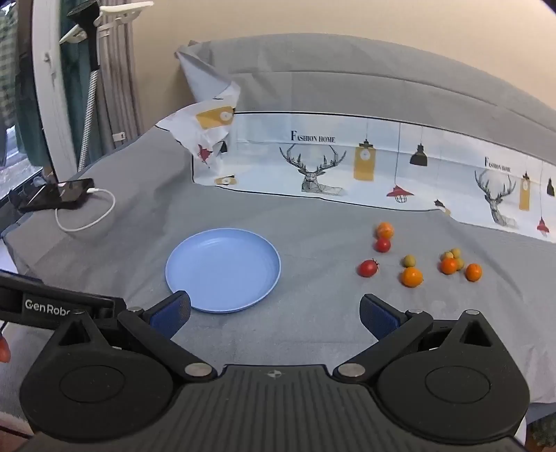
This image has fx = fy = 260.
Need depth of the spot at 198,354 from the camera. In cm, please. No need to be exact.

32

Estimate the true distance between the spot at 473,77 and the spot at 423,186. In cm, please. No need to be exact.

40

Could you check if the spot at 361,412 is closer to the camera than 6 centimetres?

yep

